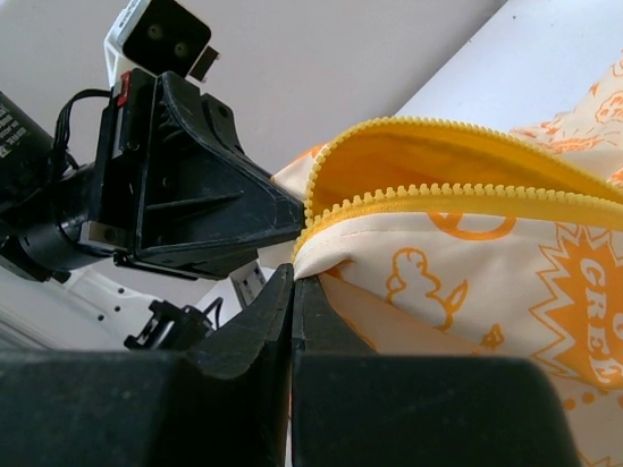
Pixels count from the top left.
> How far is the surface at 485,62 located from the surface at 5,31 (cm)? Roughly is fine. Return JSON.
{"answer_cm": 73}
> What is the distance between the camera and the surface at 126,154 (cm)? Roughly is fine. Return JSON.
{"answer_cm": 21}
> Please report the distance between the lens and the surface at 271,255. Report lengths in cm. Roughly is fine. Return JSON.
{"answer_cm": 20}
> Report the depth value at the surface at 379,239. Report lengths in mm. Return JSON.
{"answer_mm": 131}
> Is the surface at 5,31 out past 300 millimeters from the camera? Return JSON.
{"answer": true}
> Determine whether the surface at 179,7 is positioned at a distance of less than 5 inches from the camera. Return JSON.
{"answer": false}
